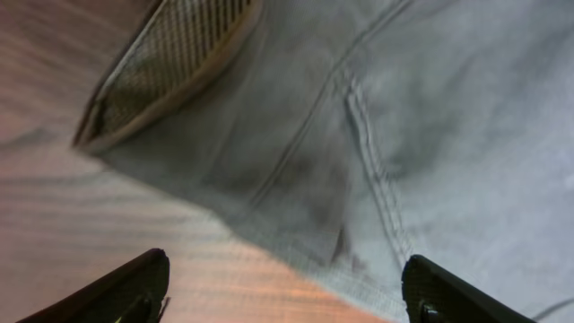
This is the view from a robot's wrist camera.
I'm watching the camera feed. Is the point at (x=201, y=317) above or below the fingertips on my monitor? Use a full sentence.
The point at (x=201, y=317) appears below the fingertips in the picture.
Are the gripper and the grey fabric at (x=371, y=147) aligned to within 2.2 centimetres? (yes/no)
No.
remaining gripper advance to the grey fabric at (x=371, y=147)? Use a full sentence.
In the gripper's forward direction, the gap from the tips to the grey fabric at (x=371, y=147) measures 3.3 centimetres.
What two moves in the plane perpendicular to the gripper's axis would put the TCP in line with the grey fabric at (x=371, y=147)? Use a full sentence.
The alignment correction needed for the grey fabric at (x=371, y=147) in the gripper frame is 3.3 centimetres to the right and 2.8 centimetres up.
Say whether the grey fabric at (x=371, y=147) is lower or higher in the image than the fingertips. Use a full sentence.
In the image, the grey fabric at (x=371, y=147) appears higher than the fingertips.
